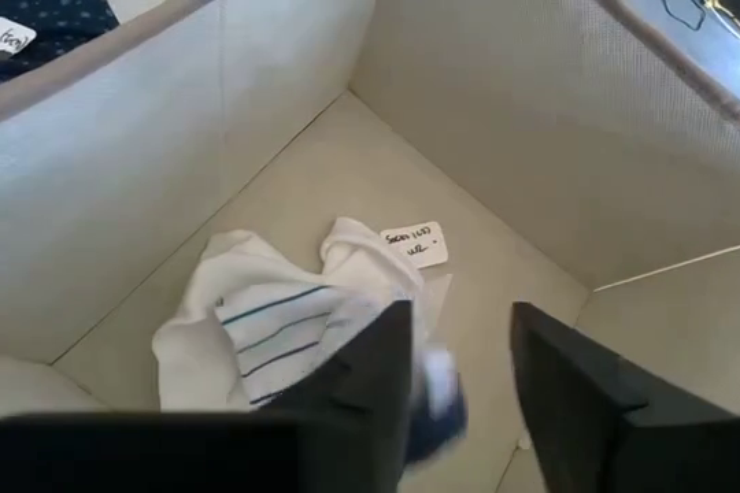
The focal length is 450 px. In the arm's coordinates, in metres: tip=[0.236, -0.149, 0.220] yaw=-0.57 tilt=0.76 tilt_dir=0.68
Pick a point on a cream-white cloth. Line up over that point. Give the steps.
Cream-white cloth: at (267, 317)
Spot straight below the gripper: (345, 379)
Error right in the image ≈ -0.054 m
Error up in the image ≈ 0.032 m
Image right, in the arm's axes = (cos(yaw), sin(yaw)) = (cos(-0.57), sin(-0.57)) = (0.842, -0.540)
Image up, in the arm's axes = (-sin(yaw), cos(yaw)) = (0.540, 0.842)
Move = error right × image right + error up × image up = -0.054 × (0.842, -0.540) + 0.032 × (0.540, 0.842) = (-0.028, 0.056) m
Goal = tip + move = (0.236, -0.149) + (-0.028, 0.056) = (0.208, -0.093) m
Length of the move = √((-0.028)² + 0.056²) = 0.063 m
Lined up to begin with (within 0.02 m)? 0.063 ≥ 0.02, so no
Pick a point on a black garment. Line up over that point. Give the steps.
Black garment: at (63, 32)
Spot straight below the gripper: (345, 379)
Error right in the image ≈ -0.210 m
Error up in the image ≈ 0.220 m
Image right, in the arm's axes = (cos(yaw), sin(yaw)) = (cos(-0.57), sin(-0.57)) = (0.842, -0.540)
Image up, in the arm's axes = (-sin(yaw), cos(yaw)) = (0.540, 0.842)
Move = error right × image right + error up × image up = -0.210 × (0.842, -0.540) + 0.220 × (0.540, 0.842) = (-0.058, 0.299) m
Goal = tip + move = (0.236, -0.149) + (-0.058, 0.299) = (0.178, 0.150) m
Length of the move = √((-0.058)² + 0.299²) = 0.305 m
Lined up to begin with (within 0.02 m)? 0.305 ≥ 0.02, so no
